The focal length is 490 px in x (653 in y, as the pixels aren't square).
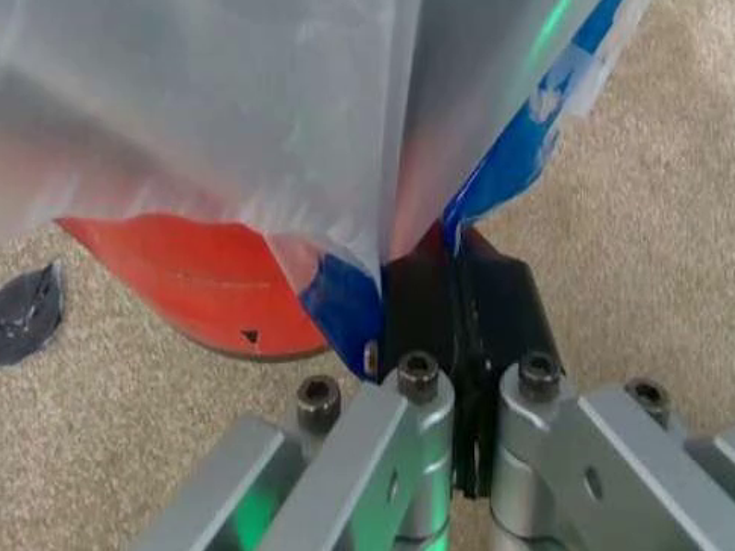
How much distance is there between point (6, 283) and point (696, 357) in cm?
53.4

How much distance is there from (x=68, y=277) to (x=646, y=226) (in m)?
0.47

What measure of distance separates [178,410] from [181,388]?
12 mm

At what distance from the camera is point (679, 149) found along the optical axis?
0.44m

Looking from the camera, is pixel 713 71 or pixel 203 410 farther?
pixel 713 71

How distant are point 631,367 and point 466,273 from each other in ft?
1.09

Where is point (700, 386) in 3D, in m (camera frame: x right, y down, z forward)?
(0.270, 0.068, 0.380)

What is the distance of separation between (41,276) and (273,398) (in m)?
0.19

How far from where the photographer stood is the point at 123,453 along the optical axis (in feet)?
1.15

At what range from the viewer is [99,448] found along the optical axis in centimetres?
35.1

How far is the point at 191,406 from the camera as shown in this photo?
1.187 feet

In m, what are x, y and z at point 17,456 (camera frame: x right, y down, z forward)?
(-0.232, 0.090, 0.347)

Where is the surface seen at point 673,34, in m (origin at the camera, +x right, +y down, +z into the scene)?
(0.318, -0.188, 0.476)

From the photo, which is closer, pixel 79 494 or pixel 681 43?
pixel 79 494

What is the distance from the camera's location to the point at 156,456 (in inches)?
13.84

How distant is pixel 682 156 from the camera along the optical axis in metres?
0.43

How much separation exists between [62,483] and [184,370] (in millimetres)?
90

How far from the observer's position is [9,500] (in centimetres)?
34.0

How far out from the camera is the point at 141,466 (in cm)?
35.0

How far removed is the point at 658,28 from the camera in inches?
18.82
